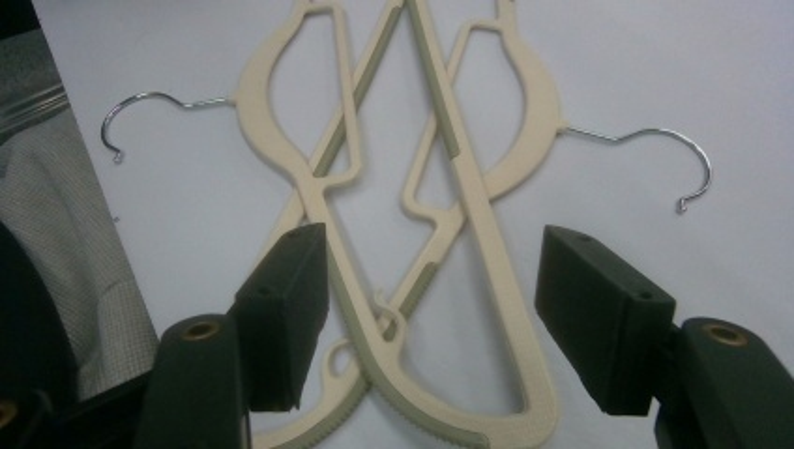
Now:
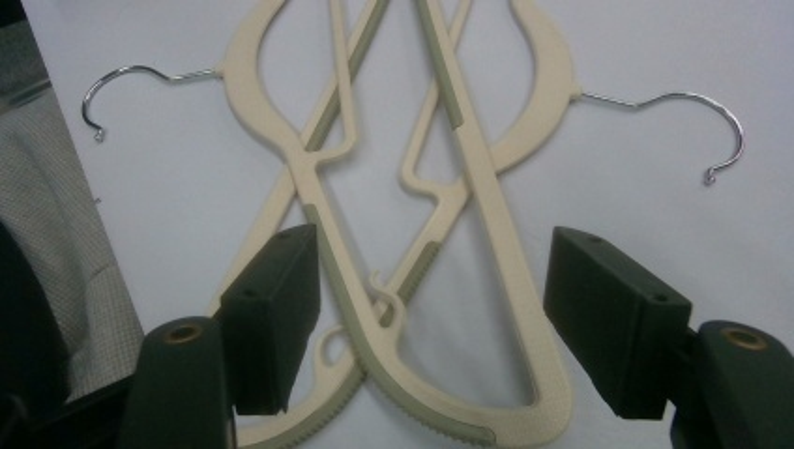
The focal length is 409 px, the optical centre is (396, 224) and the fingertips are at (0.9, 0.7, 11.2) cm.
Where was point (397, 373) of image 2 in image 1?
[399, 383]
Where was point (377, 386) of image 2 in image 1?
[381, 395]
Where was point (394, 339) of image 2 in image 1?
[396, 352]
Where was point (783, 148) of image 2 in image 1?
[747, 181]
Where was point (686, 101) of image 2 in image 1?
[660, 137]
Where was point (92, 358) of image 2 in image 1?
[102, 370]
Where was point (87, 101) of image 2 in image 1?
[105, 125]
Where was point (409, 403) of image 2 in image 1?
[410, 410]
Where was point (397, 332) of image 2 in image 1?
[399, 345]
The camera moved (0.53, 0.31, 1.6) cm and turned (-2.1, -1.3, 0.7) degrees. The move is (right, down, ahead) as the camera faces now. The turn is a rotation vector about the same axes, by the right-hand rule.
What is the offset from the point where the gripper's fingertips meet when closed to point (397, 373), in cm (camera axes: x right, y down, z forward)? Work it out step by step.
Match in image 1: (399, 383)
Lens distortion: small
With the camera's turn undone = (399, 383) rotated by (2.1, 1.3, -0.7) degrees = (410, 366)
Parallax in x = 410 − 397 = 13 px
Pixels from centre = 410 − 396 = 14 px
Depth = (focal length × move right − pixels from centre × move ahead) / parallax = (409 × 0.53 − 14 × 1.6) / 13 = (216.77 − 22.4) / 13 = 194.37 / 13 = 15.0 cm
Right of the camera = (x − centre x) × depth / focal length = (397 − 396) × 15.0 / 409 = 0.0 cm
Down from the camera = (y − centre y) × depth / focal length = (373 − 224) × 15.0 / 409 = 5.5 cm
Offset = (right, down, depth) − fingertips = (0.0, 5.5, 15.0) − (0.9, 0.7, 11.2) = (-0.9, 4.8, 3.8) cm
Would the fingertips close on that exact spot? no
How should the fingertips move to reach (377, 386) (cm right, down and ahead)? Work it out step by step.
Match in image 1: (381, 395)
Lens distortion: small
With the camera's turn undone = (381, 395) rotated by (2.1, 1.3, -0.7) degrees = (392, 378)
Parallax in x = 392 − 377 = 15 px
Pixels from centre = 392 − 396 = -4 px
Depth = (focal length × move right − pixels from centre × move ahead) / parallax = (409 × 0.53 − (-4) × 1.6) / 15 = (216.77 − (-6.4)) / 15 = 223.17 / 15 = 14.9 cm
Right of the camera = (x − centre x) × depth / focal length = (377 − 396) × 14.9 / 409 = -0.7 cm
Down from the camera = (y − centre y) × depth / focal length = (386 − 224) × 14.9 / 409 = 5.9 cm
Offset = (right, down, depth) − fingertips = (-0.7, 5.9, 14.9) − (0.9, 0.7, 11.2) = (-1.6, 5.2, 3.7) cm
Would the fingertips close on that exact spot? no
